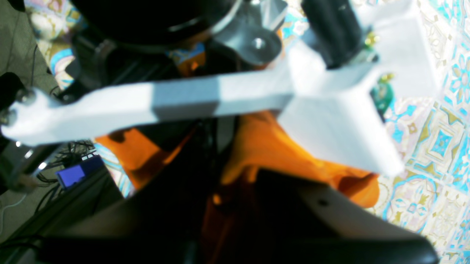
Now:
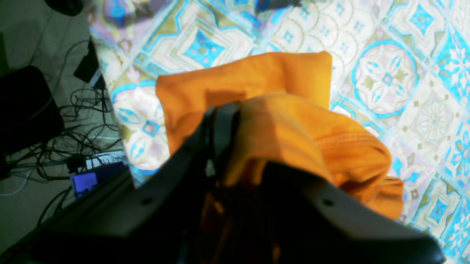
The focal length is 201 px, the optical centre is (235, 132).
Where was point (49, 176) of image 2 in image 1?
[49, 179]
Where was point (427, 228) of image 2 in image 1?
[428, 163]
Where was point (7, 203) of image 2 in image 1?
[16, 212]
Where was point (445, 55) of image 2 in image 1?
out of view
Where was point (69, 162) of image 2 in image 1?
[65, 162]
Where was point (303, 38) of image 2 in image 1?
out of view
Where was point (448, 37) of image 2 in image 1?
out of view
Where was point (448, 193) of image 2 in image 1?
[448, 123]
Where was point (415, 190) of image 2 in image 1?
[413, 125]
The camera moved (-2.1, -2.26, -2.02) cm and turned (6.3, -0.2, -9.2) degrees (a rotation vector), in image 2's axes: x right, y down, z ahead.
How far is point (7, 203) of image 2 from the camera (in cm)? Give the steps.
Match in image 1: (16, 212)
Lens distortion: too large to triangulate
Depth by eye ≈ 82.8 cm
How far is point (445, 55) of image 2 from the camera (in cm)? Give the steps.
Match in image 1: out of view, so can't triangulate
Depth by eye ≈ 24.2 cm
